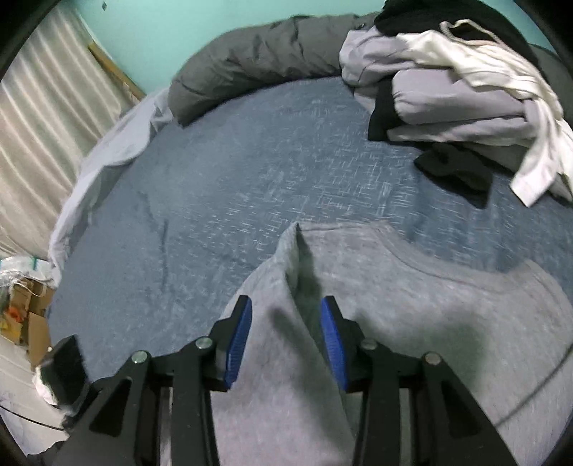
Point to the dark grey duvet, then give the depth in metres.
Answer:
(258, 61), 0.414 metres

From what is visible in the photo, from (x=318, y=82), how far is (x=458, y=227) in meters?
0.44

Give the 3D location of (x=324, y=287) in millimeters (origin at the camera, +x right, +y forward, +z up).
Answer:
(34, 187, -37)

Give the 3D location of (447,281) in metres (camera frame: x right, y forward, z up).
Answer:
(0.135, 0.146, -0.030)

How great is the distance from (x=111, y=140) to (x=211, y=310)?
1.24 metres

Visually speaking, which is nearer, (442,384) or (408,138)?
(442,384)

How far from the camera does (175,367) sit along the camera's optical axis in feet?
0.20

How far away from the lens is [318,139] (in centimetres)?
29.8

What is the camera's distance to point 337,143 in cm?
27.9

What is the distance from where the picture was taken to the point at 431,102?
0.497 ft

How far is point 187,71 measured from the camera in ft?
1.57

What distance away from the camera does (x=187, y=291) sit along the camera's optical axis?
0.856ft

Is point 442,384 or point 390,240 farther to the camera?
point 390,240

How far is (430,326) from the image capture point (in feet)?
0.44

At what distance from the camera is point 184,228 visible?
0.32 meters

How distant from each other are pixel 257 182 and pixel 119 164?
2.540 ft

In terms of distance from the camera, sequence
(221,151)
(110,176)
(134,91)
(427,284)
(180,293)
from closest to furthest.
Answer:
1. (427,284)
2. (180,293)
3. (221,151)
4. (110,176)
5. (134,91)

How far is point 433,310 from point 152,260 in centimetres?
38.6
